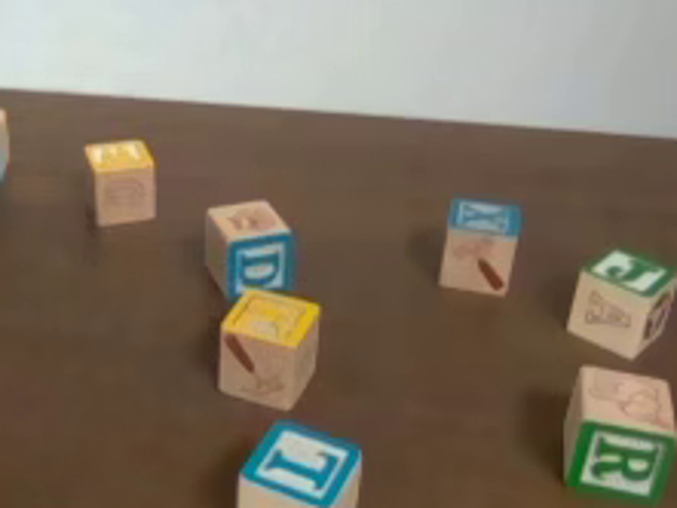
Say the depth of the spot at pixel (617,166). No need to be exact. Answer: In camera coordinates, the spot at pixel (617,166) has a depth of 23 in.
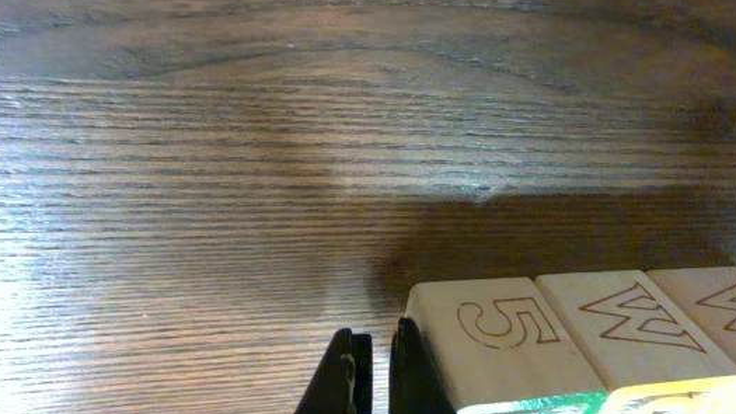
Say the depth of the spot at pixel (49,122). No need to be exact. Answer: In camera coordinates, the spot at pixel (49,122) has a depth of 3 in.
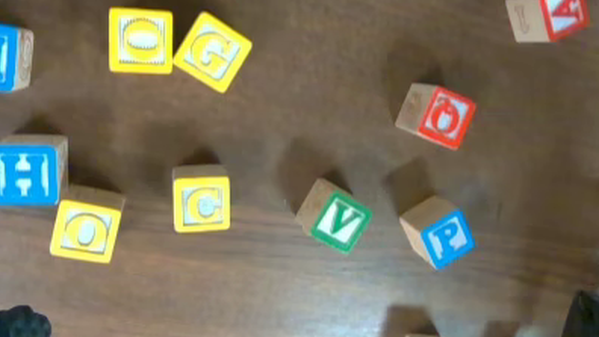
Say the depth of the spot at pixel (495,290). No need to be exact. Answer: In camera coordinates, the spot at pixel (495,290) has a depth of 15 in.
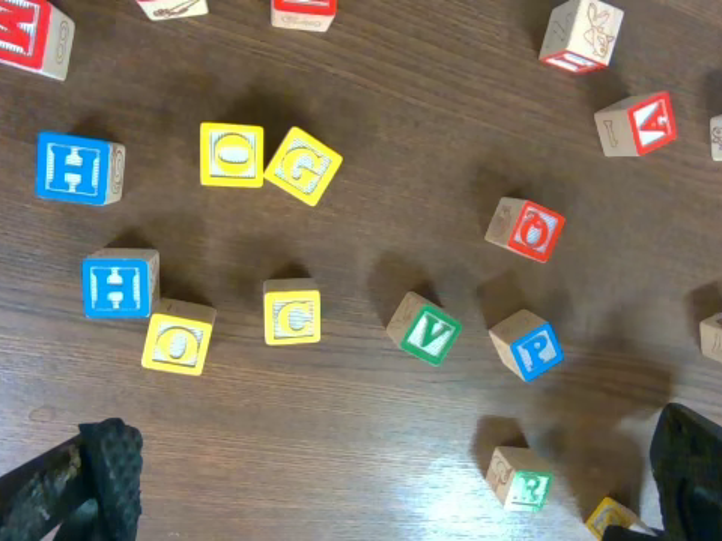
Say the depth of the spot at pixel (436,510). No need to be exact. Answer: In camera coordinates, the spot at pixel (436,510) has a depth of 14 in.
